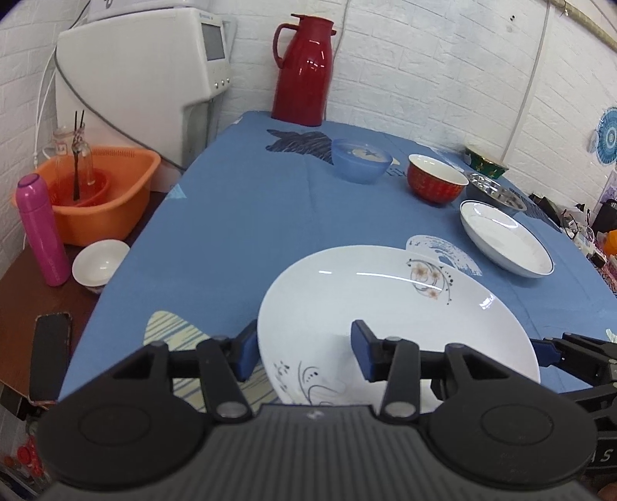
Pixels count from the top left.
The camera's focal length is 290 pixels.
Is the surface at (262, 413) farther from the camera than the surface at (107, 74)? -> no
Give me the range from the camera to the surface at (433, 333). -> around 180 millimetres
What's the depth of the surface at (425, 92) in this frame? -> around 728 millimetres
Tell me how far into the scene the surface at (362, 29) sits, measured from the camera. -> around 605 millimetres
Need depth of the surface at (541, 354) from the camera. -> around 149 millimetres
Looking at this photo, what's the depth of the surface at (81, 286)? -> around 355 millimetres
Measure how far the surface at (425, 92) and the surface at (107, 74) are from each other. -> around 868 millimetres
